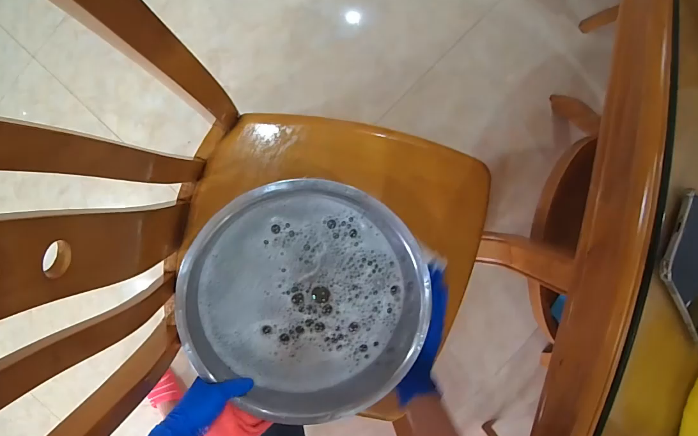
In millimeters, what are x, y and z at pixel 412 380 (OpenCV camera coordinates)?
(97, 220, 514)

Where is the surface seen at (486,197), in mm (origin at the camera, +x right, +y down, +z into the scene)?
(198, -32, 541)

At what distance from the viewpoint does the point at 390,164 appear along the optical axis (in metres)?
0.514

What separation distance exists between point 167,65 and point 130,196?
27.34 inches

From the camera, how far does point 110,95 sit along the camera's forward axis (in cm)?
76.7

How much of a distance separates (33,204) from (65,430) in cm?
83.2

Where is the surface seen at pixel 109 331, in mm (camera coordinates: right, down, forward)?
(-221, 105, 307)

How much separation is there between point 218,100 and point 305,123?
14.3 cm

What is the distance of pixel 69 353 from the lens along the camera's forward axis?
24.6 centimetres

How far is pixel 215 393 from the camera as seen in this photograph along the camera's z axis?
40.0cm

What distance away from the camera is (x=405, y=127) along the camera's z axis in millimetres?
958

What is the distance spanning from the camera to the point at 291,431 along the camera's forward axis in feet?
2.120

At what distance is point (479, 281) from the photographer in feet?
3.755

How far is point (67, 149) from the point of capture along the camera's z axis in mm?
206

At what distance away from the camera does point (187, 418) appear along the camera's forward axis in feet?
1.191
